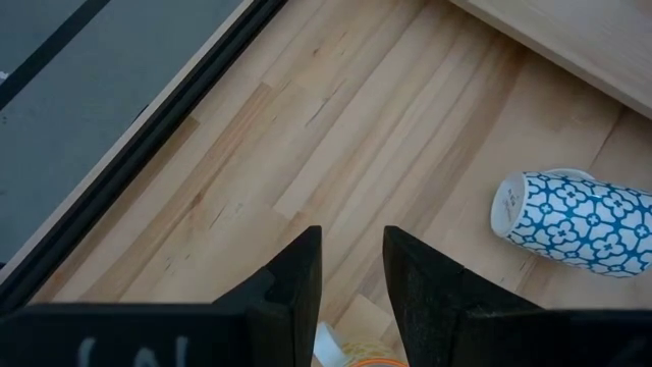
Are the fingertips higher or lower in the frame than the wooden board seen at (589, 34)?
Lower
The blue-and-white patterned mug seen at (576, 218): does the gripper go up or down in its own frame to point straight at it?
Down
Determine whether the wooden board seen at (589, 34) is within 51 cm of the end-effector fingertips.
Yes
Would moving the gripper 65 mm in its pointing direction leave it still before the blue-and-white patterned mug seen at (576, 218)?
Yes
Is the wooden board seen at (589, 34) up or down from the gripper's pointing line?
Up
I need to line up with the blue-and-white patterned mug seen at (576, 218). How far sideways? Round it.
19 cm right
